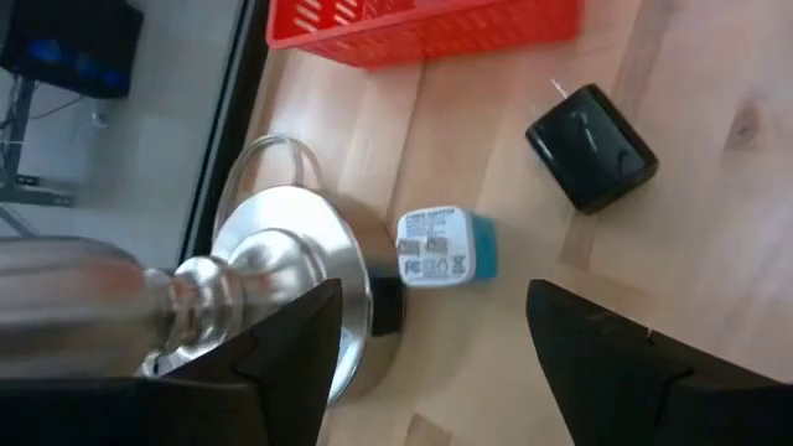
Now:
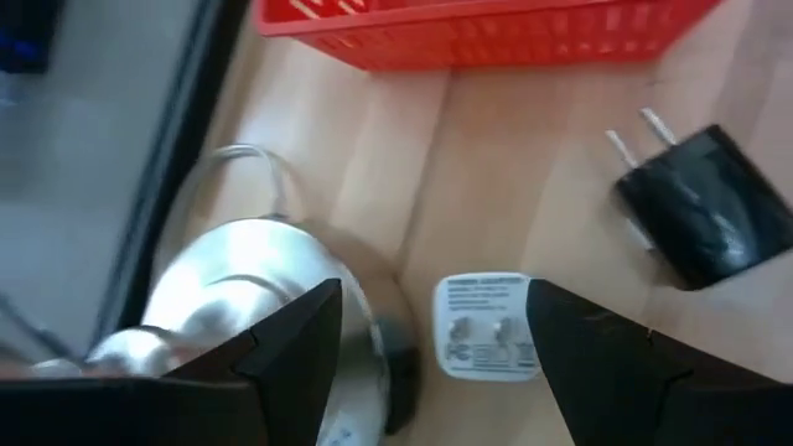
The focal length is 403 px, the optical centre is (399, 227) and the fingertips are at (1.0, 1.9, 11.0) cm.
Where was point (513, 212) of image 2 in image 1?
[469, 168]
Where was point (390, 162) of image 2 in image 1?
[381, 138]
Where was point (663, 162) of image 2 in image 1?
[553, 116]
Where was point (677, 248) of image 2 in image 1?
[567, 180]
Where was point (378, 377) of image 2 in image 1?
[366, 308]
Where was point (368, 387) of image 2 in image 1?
[360, 315]
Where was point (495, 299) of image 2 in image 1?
[437, 226]
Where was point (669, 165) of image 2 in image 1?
[558, 117]
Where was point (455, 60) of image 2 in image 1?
[425, 53]
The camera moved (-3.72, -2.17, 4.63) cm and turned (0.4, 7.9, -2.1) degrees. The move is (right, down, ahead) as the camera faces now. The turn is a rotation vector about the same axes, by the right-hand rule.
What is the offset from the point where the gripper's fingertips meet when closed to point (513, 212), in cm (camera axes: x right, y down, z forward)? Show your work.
Same point in image 1: (469, 168)
Lens distortion: small
Without the rotation = (469, 168) rotated by (-0.4, -7.9, 2.1) degrees = (415, 173)
Disparity in x = 415 − 513 = -98 px
Pixels from centre = 415 − 399 = 16 px
Depth = (focal length × move right − pixels from centre × move ahead) ÷ disparity = (403 × (-3.72) − 16 × 4.63) ÷ (-98) = (-1499.16 − 74.08) ÷ (-98) = -1573.24 ÷ (-98) = 16.1 cm
Right of the camera = (x − centre x) × depth ÷ focal length = (513 − 399) × 16.1 ÷ 403 = 4.6 cm
Down from the camera = (y − centre y) × depth ÷ focal length = (212 − 227) × 16.1 ÷ 403 = -0.6 cm
From the fingertips = (right, down, depth) − fingertips = (4.6, -0.6, 16.1) − (1.0, 1.9, 11.0) = (3.6, -2.5, 5.1) cm
Between the fingers? no
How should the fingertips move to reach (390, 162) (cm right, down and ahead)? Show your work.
Same point in image 1: (381, 138)
Lens distortion: small
Without the rotation = (381, 138) rotated by (-0.4, -7.9, 2.1) degrees = (328, 138)
Disparity in x = 328 − 390 = -62 px
Pixels from centre = 328 − 399 = -71 px
Depth = (focal length × move right − pixels from centre × move ahead) ÷ disparity = (403 × (-3.72) − (-71) × 4.63) ÷ (-62) = (-1499.16 − (-328.73)) ÷ (-62) = -1170.43 ÷ (-62) = 18.9 cm
Right of the camera = (x − centre x) × depth ÷ focal length = (390 − 399) × 18.9 ÷ 403 = -0.4 cm
Down from the camera = (y − centre y) × depth ÷ focal length = (162 − 227) × 18.9 ÷ 403 = -3.0 cm
From the fingertips = (right, down, depth) − fingertips = (-0.4, -3.0, 18.9) − (1.0, 1.9, 11.0) = (-1.4, -4.9, 7.9) cm
Between the fingers? no
